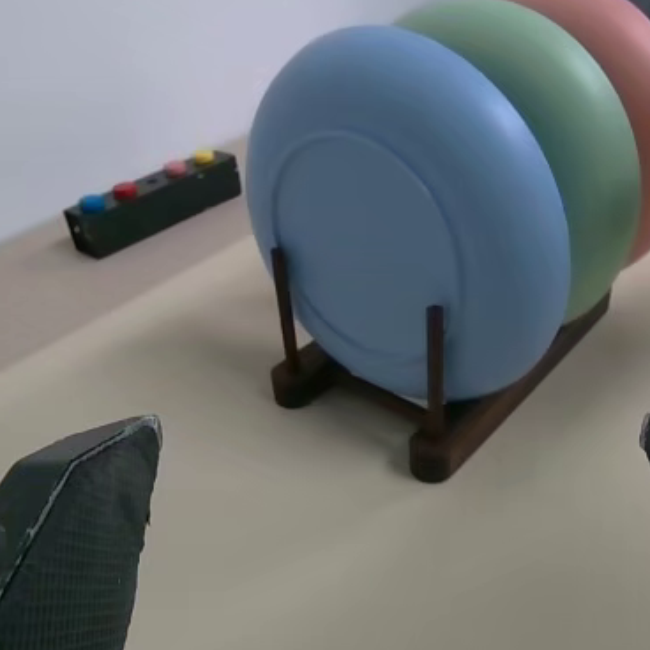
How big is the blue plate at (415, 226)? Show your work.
Physical span: about 17.4 cm
Edges: (311, 42), (505, 385)
Span in pixels = sqrt((505 - 311)^2 + (385 - 42)^2) = 394 px
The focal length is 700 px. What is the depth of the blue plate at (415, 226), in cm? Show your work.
Distance from the camera = focal length * physical span / span in pixels = 700 * 17.4 / 394 = 30.9 cm
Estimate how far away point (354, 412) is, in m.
0.40
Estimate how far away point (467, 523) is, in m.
0.33
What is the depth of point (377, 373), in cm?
36.2
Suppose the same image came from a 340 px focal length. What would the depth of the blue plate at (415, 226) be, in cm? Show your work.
Distance from the camera = focal length * physical span / span in pixels = 340 * 17.4 / 394 = 15.0 cm
